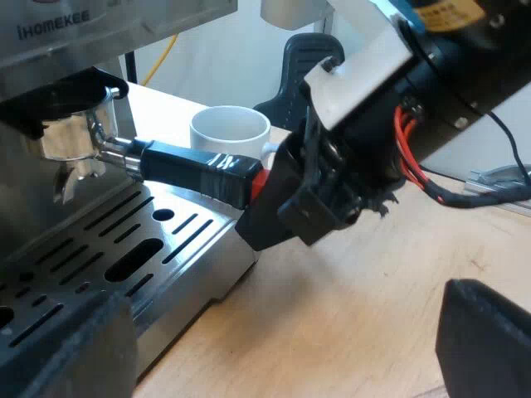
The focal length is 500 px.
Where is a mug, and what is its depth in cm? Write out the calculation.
Location: (231, 132)
Endpoints: (190, 124), (269, 135)
Span in the image = √((269 − 190)² + (135 − 124)²) = 80 px
Real span ≈ 8.2 cm
Distance from the camera = focal length × real span ÷ span in the image = 500 × 8.2 ÷ 80 = 51.2 cm
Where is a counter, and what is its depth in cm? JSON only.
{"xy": [357, 307], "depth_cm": 43.6}
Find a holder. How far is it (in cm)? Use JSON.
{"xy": [79, 137], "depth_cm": 30.6}
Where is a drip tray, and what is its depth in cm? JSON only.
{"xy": [124, 249], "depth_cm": 39.4}
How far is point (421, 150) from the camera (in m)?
0.235
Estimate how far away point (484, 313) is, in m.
0.097
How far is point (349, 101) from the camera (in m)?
0.230
